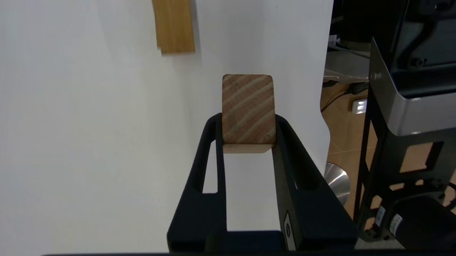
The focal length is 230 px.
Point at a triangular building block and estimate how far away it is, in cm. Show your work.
Location: (248, 110)
Edges: (222, 113), (275, 113)
Size in the image = 275 − 222 = 53 px
Actual size ≈ 2.4 cm
Depth = focal length × actual size ÷ size in the image = 230 × 2.4 ÷ 53 = 10.4 cm
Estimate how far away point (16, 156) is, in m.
0.264
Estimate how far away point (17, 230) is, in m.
0.313
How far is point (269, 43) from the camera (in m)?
0.252
